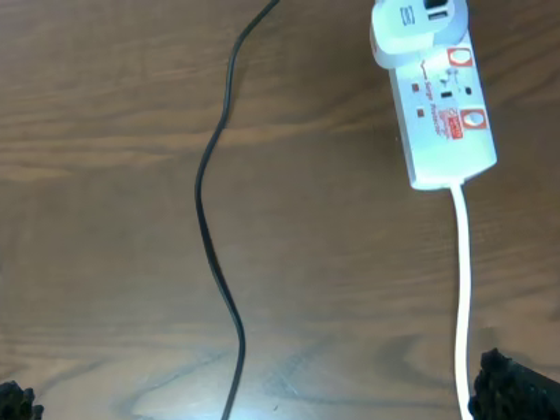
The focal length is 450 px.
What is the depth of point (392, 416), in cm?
35.4
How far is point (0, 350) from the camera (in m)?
0.421
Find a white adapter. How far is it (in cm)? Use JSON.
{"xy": [421, 38], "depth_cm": 33.3}
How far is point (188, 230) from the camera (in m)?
0.404
